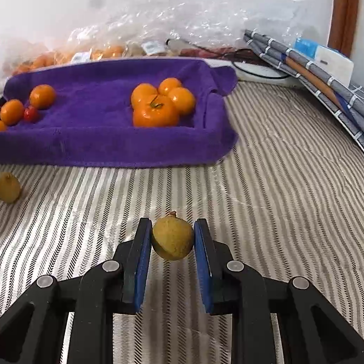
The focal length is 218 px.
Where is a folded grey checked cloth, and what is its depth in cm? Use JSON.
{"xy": [345, 99], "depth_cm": 21.3}
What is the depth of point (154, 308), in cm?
10.9
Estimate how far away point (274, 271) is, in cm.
12.3
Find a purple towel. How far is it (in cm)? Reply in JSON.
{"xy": [98, 144], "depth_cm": 18.0}
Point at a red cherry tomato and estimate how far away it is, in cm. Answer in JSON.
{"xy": [30, 113], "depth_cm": 24.1}
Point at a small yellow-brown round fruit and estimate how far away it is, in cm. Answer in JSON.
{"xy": [172, 240], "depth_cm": 10.2}
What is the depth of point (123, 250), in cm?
8.9
